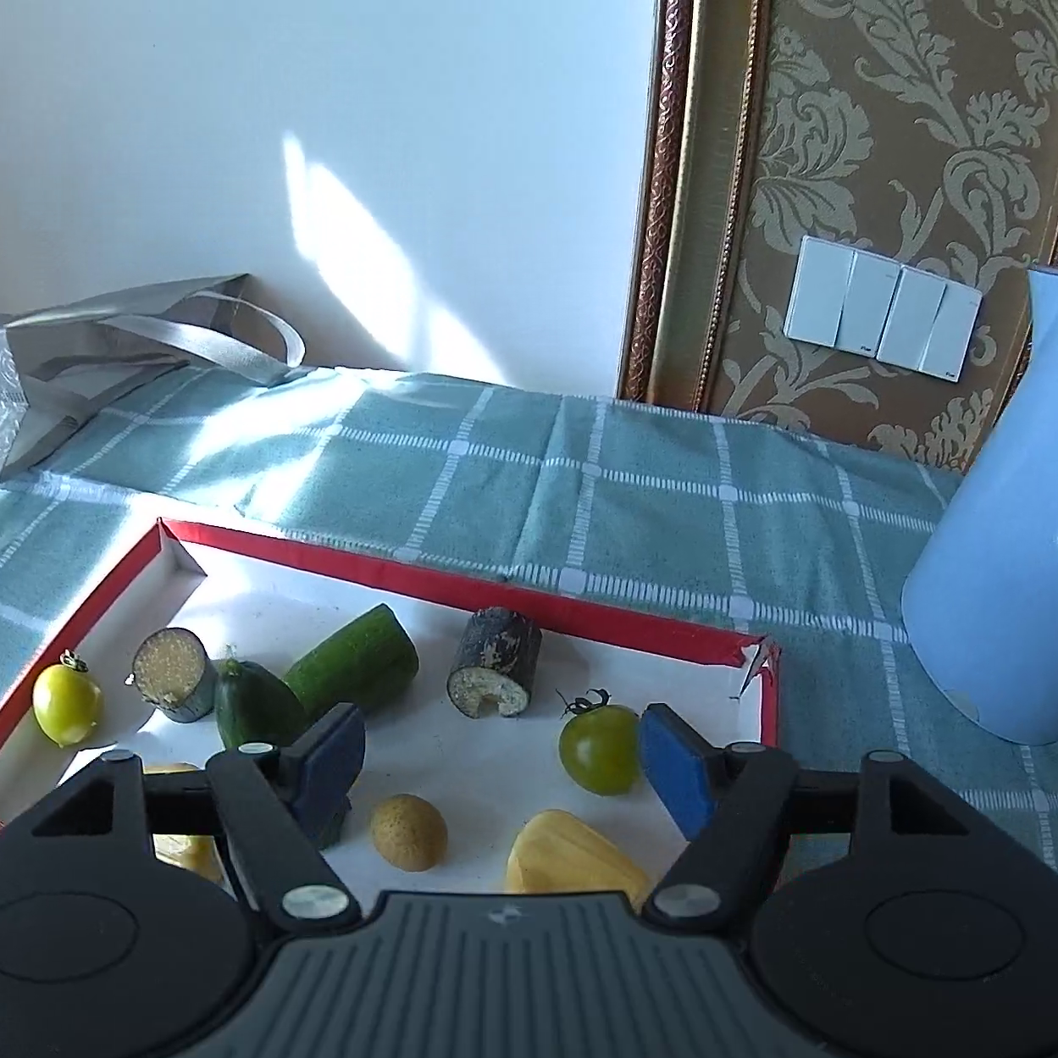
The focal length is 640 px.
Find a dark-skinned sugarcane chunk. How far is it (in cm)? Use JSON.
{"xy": [501, 644], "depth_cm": 25.3}
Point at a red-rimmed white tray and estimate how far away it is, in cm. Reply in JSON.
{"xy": [256, 594], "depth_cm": 31.2}
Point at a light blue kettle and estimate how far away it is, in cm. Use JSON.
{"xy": [1042, 594], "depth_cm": 21.8}
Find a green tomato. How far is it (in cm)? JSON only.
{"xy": [68, 701], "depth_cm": 22.6}
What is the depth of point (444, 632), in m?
0.291
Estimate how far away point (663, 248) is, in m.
0.430
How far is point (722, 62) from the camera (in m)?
0.324
